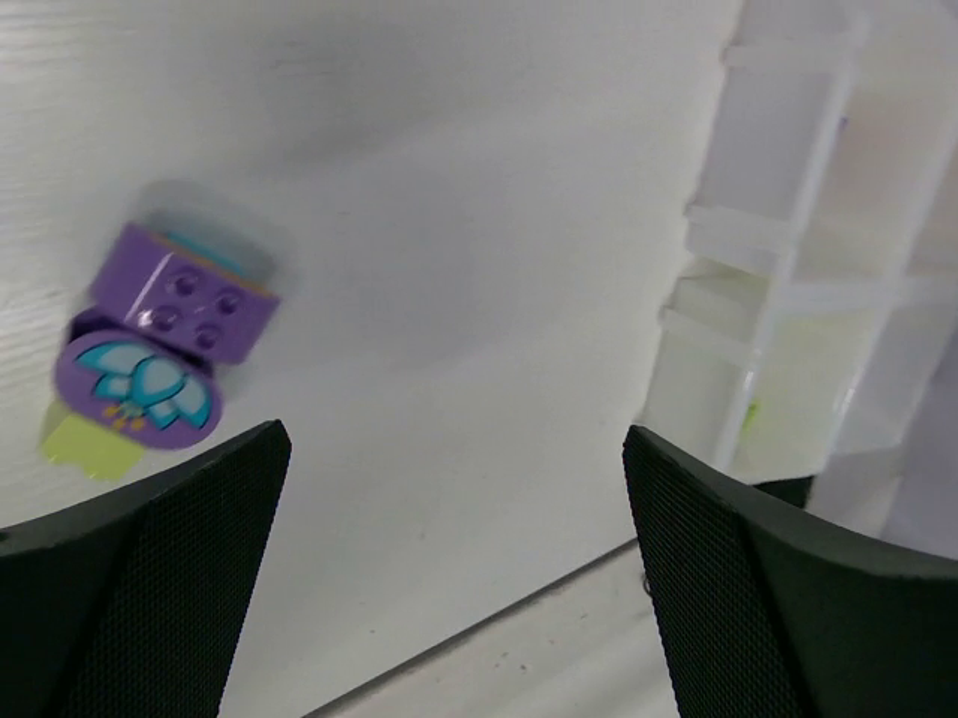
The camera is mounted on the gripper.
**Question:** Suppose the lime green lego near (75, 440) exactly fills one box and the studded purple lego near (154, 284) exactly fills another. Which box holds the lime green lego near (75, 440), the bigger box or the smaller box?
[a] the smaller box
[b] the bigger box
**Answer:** a

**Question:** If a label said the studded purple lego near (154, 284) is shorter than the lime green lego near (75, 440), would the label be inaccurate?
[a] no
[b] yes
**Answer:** b

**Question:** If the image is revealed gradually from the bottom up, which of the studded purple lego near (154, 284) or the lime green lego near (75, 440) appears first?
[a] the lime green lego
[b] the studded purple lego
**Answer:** a

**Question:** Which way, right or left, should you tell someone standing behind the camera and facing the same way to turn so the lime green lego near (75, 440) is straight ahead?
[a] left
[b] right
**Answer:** a

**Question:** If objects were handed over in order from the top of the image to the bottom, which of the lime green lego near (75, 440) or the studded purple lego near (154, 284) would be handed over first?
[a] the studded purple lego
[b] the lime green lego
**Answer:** a

